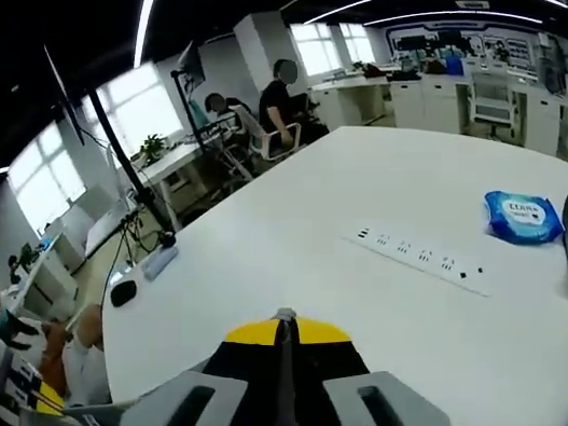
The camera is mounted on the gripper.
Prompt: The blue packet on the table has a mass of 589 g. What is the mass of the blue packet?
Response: 589 g

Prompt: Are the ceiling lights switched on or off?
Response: The ceiling lights are switched on.

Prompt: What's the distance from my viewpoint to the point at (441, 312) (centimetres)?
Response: 22.8 cm

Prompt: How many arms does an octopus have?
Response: An octopus has eight arms.

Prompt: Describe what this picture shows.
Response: A gripper reaches over a white table with a power strip and a blue packet on it, in an office where two people sit near the windows.

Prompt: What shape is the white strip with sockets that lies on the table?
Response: It is a long, thin rectangle.

